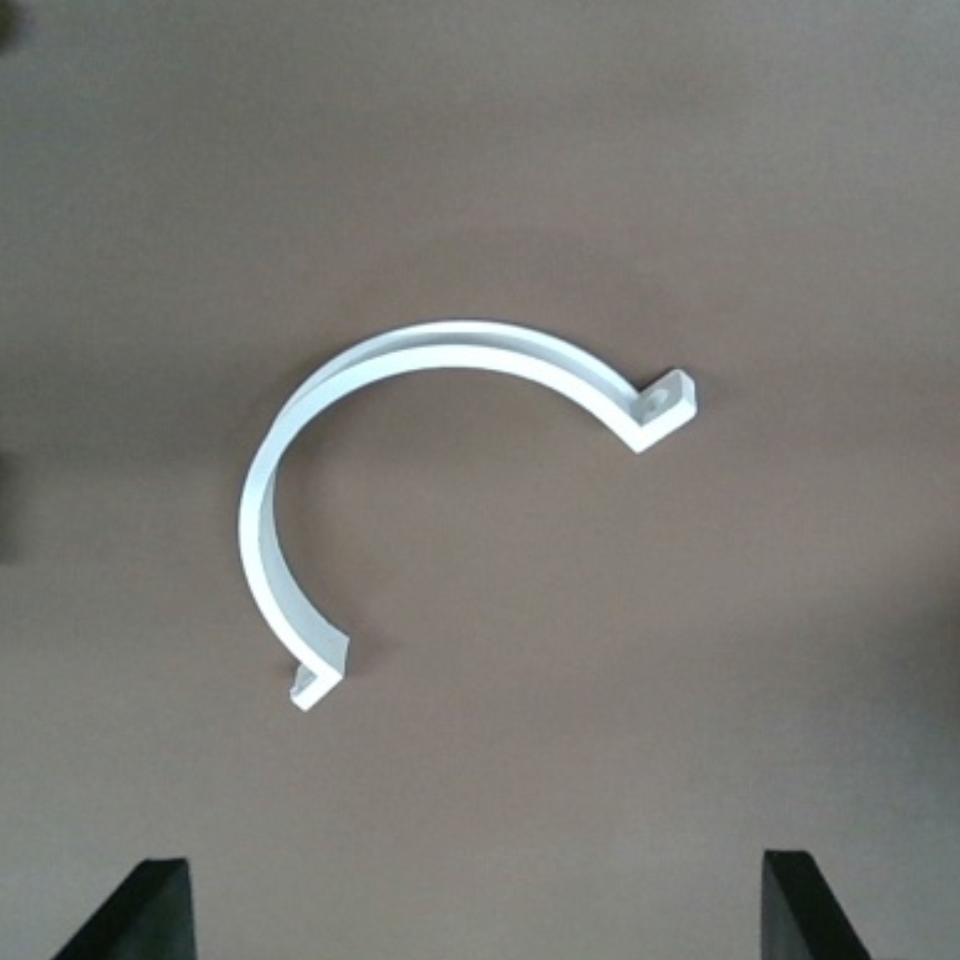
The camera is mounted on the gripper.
> Can the camera see the clip right now? True or false?
True.
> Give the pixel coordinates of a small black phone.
Not in this picture.
